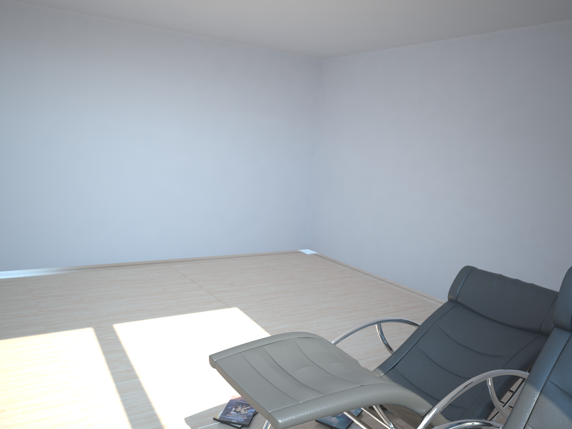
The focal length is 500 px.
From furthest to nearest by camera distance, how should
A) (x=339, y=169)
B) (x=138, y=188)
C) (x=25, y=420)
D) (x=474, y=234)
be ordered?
(x=339, y=169) > (x=138, y=188) > (x=474, y=234) > (x=25, y=420)

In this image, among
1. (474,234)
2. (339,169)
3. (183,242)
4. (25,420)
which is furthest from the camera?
(339,169)

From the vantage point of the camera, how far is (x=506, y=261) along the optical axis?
4.96 meters

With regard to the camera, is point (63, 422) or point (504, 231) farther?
point (504, 231)

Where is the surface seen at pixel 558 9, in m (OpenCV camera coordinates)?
(2.26, -1.71, 4.12)

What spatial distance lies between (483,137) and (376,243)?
78.8 inches

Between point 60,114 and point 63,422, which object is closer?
point 63,422

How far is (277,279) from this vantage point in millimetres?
6119

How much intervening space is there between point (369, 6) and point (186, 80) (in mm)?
2743

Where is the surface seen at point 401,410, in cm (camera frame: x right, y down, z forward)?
(56, 95, 239)

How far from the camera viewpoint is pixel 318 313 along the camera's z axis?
16.4 feet

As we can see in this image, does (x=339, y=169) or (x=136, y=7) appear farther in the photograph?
(x=339, y=169)

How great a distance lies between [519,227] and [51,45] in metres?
5.27

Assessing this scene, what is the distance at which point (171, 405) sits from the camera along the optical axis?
3.12m

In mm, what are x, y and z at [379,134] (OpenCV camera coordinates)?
(1214, -1040, 6425)

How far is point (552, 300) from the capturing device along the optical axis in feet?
9.19

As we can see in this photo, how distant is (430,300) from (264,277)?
2006 millimetres

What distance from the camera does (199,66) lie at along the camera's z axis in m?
6.36

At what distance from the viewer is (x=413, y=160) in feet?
19.5

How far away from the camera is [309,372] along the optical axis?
219 centimetres

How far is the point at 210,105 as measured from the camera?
6533mm

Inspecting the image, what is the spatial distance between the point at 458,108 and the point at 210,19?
2.86 meters

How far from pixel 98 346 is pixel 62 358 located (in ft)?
0.99
